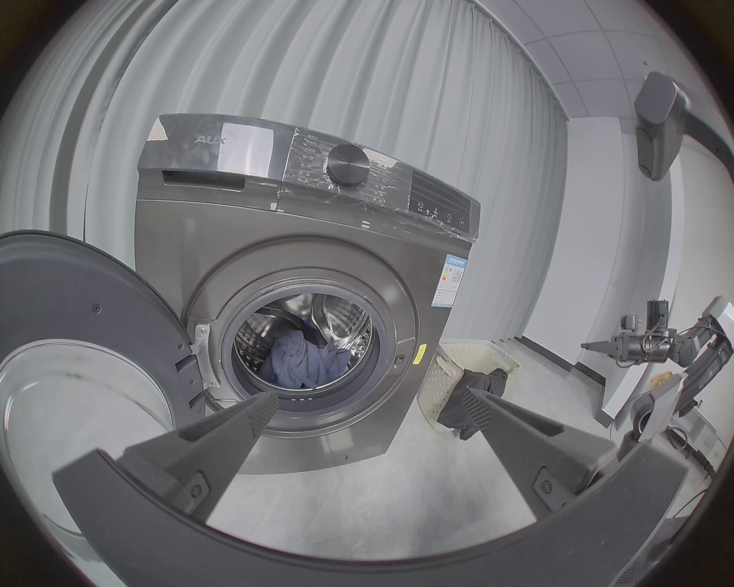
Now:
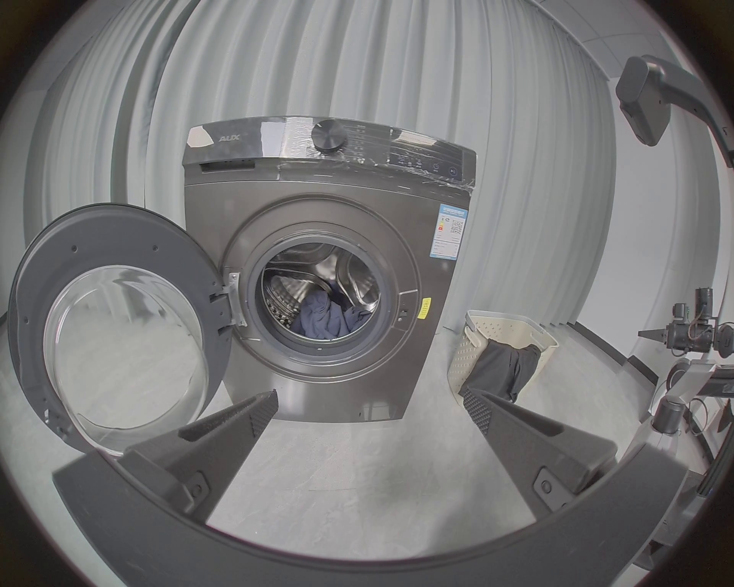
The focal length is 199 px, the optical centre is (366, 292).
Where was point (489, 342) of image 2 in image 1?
[464, 372]
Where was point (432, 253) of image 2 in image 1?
[434, 303]
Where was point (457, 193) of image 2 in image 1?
[462, 244]
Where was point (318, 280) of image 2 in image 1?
[287, 315]
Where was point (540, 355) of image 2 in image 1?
[507, 377]
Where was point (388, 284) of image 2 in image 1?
[388, 333]
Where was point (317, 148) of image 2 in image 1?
[333, 179]
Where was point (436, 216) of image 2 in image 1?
[442, 266]
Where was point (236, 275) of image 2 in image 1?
[206, 328]
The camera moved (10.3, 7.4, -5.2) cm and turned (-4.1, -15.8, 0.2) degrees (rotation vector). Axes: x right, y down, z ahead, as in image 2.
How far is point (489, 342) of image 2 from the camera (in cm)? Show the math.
In image 1: (464, 372)
Lens distortion: too large to triangulate
Depth ≈ 58.3 cm
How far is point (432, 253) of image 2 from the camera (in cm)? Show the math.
In image 1: (434, 303)
Lens distortion: small
Without the rotation = (434, 303) rotated by (4.1, 15.8, -0.2) degrees = (503, 289)
Shift in x = 503 − 432 = 71 px
Pixels from centre = 503 − 366 = 137 px
Depth = (focal length × move right − pixels from centre × move ahead) / shift = (199 × 10.3 − 137 × (-5.2)) / 71 = (2049.7 − (-712.4)) / 71 = 2762.1 / 71 = 38.9 cm
